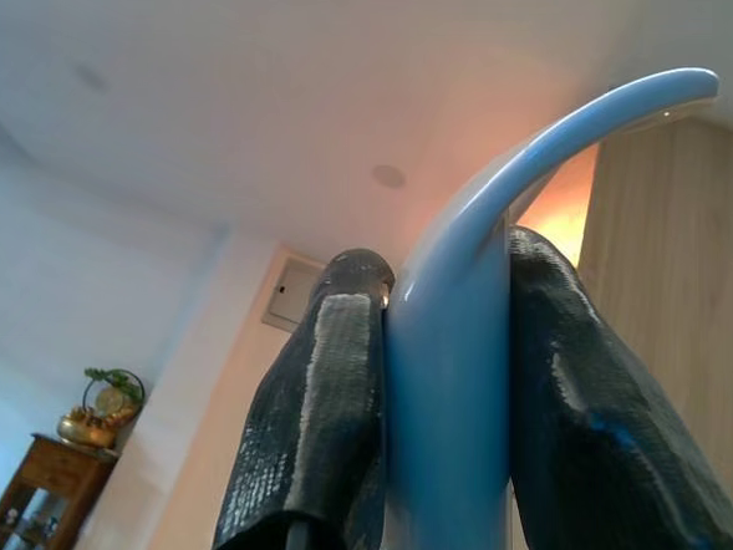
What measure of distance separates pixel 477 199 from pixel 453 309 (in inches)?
0.66

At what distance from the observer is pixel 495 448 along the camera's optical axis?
0.237ft

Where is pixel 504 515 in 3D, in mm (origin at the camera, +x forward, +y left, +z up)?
(76, -21, -36)

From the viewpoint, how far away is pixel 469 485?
0.073m

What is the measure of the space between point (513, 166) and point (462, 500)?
49 mm

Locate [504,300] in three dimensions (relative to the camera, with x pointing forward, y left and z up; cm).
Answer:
(7.3, -2.0, -0.4)

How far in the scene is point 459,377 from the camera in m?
0.070

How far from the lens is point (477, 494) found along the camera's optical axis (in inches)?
2.87

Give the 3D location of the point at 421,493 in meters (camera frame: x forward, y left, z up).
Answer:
(0.074, -0.008, -0.032)

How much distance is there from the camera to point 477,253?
69 millimetres

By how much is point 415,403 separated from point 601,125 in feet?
0.154

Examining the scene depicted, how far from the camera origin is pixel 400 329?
69 millimetres

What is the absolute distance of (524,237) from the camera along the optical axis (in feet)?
0.270

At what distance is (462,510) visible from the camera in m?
0.073

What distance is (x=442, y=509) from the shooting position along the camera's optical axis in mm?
74
